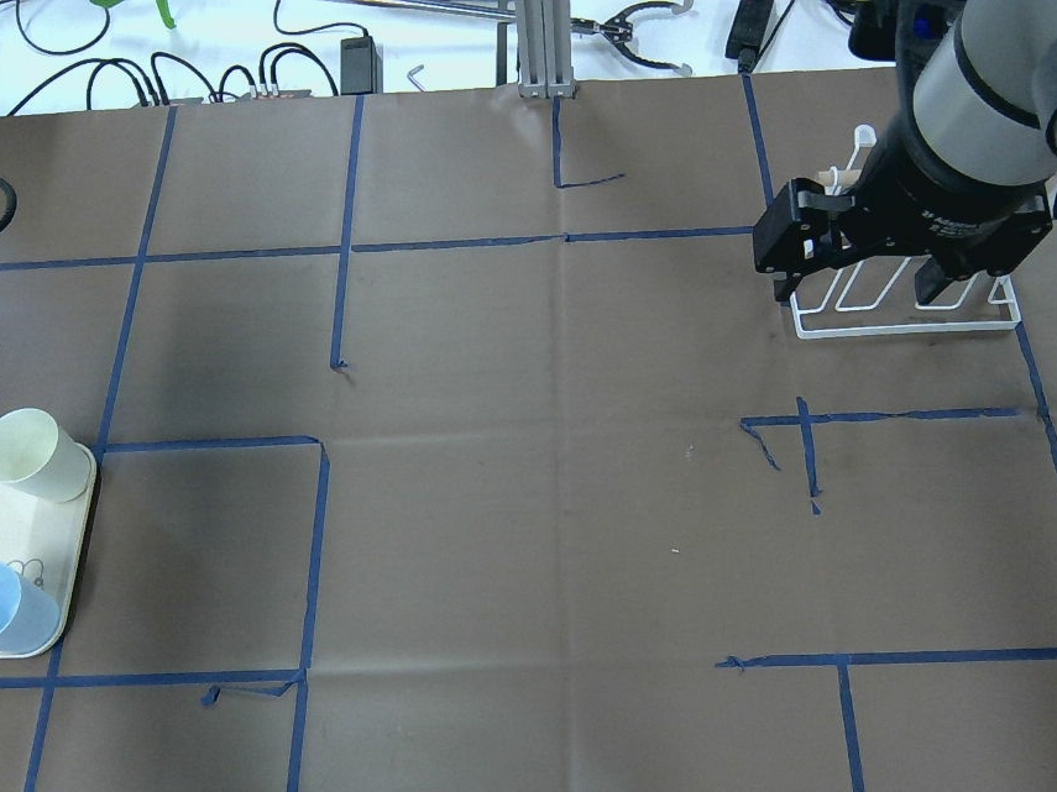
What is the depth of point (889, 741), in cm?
74.3
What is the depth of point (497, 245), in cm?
98.7
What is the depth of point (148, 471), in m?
0.895
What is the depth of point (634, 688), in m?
0.774
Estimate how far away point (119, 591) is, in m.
0.838
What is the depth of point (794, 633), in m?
0.789
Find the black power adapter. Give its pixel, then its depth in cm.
(361, 58), 121.6 cm
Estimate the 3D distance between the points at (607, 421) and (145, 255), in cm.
57.5
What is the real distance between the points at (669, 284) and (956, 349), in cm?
30.6
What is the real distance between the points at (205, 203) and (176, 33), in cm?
42.3
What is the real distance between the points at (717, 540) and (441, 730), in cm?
31.0
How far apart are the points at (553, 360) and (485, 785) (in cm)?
42.6
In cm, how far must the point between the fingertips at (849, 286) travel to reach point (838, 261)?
7.4
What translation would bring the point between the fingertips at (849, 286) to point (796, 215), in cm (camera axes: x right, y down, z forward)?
-6.4, -1.9, -10.0
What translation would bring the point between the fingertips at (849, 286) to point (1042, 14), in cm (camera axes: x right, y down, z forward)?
-2.8, -4.5, -26.2
